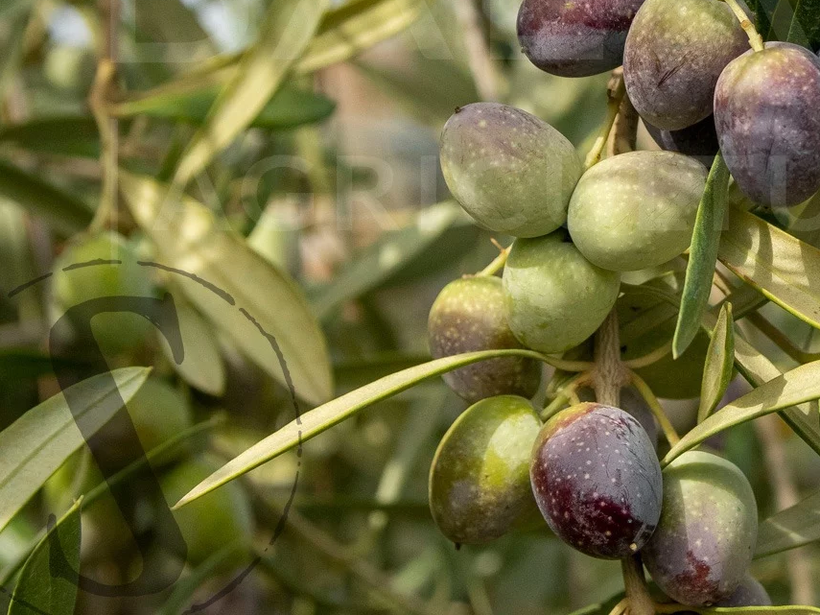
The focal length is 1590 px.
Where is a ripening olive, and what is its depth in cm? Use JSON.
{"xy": [778, 123], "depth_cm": 20.6}
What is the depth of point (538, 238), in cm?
23.9
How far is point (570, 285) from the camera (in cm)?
23.0
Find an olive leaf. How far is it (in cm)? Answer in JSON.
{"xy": [339, 413], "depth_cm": 22.0}
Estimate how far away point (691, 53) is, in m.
0.22
